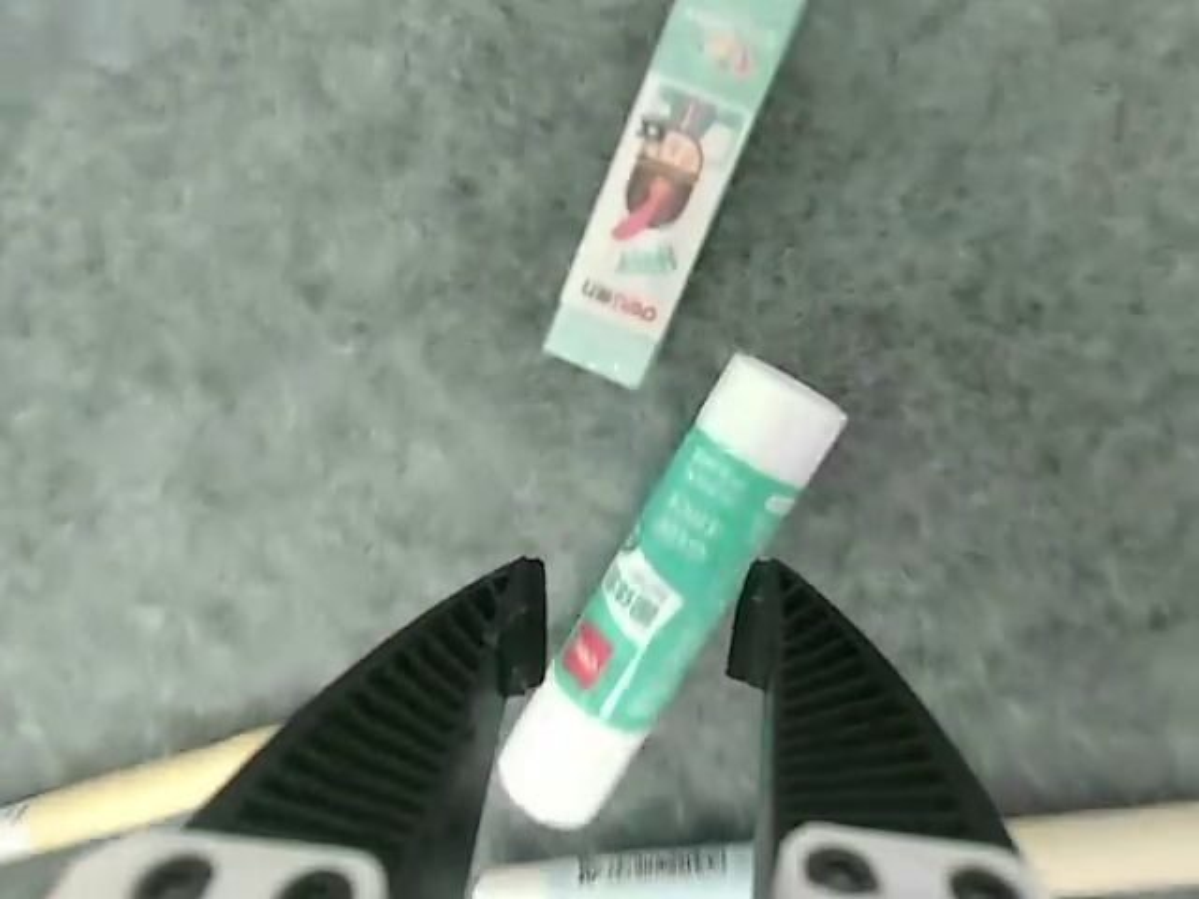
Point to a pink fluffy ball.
I can't find the pink fluffy ball in this picture.
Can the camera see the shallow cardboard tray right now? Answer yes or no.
no
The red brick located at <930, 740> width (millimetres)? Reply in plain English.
I can't find the red brick in this picture.
